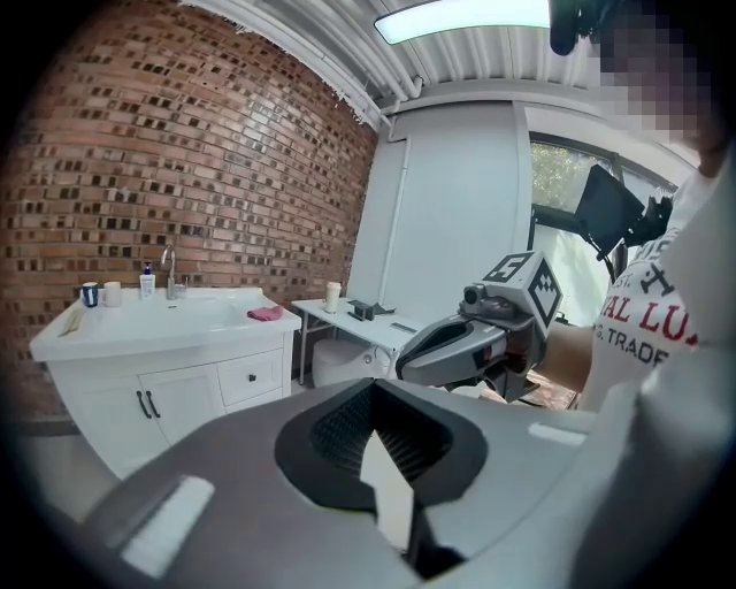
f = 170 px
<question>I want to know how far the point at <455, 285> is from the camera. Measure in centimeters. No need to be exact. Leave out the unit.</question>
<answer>134</answer>
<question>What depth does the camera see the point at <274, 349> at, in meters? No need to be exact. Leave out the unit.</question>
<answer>0.76</answer>
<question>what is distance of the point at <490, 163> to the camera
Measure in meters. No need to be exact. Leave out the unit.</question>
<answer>1.10</answer>
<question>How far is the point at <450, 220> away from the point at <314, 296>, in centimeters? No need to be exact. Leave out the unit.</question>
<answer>143</answer>
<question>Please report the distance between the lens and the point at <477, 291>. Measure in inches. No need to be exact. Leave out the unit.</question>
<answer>7</answer>
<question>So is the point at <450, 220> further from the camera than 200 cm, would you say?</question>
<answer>no</answer>
